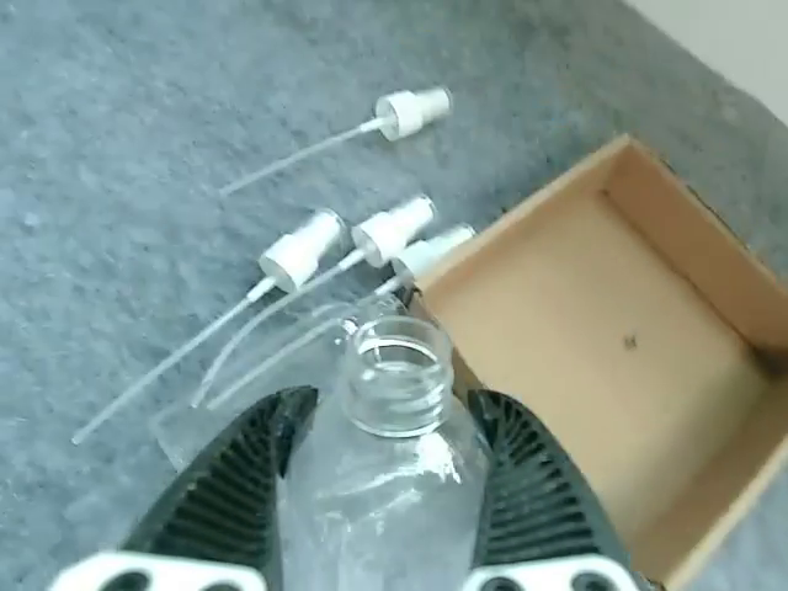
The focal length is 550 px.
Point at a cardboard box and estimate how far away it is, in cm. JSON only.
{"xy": [616, 334], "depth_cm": 28.7}
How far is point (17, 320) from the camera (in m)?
0.237
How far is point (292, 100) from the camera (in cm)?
30.7
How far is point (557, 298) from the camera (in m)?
0.289
